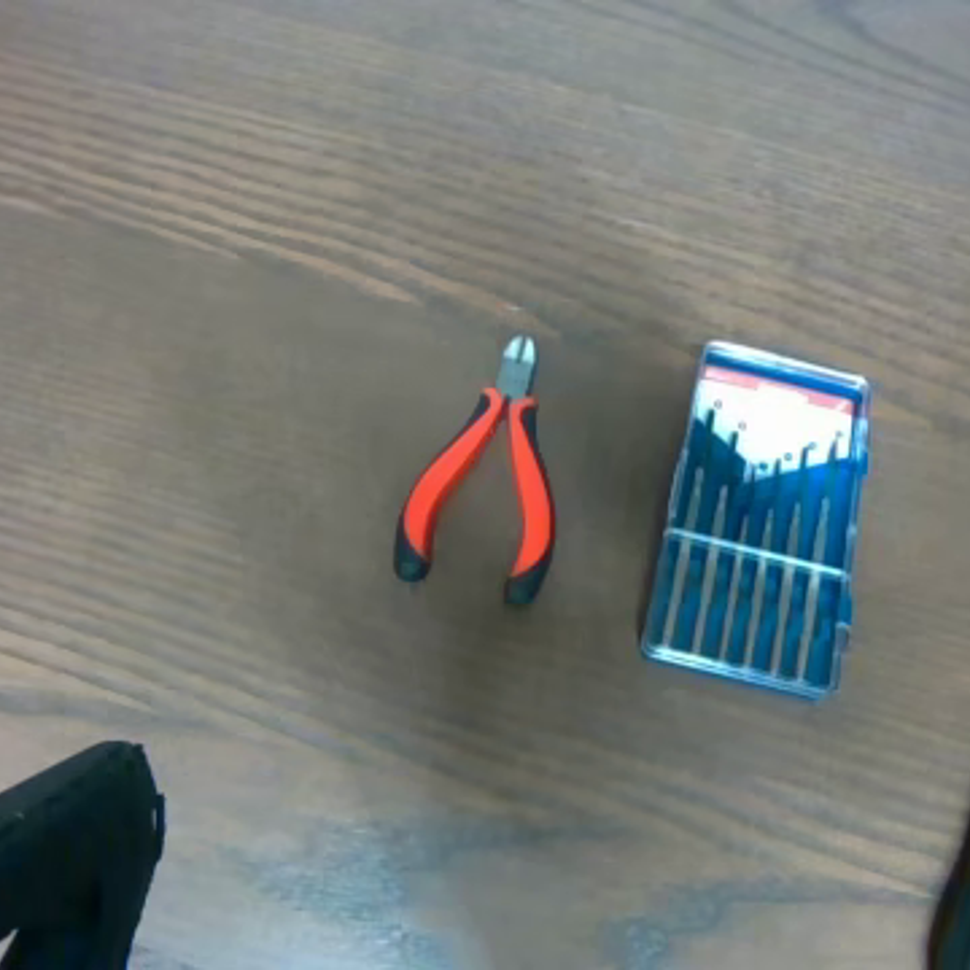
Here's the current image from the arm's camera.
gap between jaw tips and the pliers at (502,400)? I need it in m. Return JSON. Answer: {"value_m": 0.258}
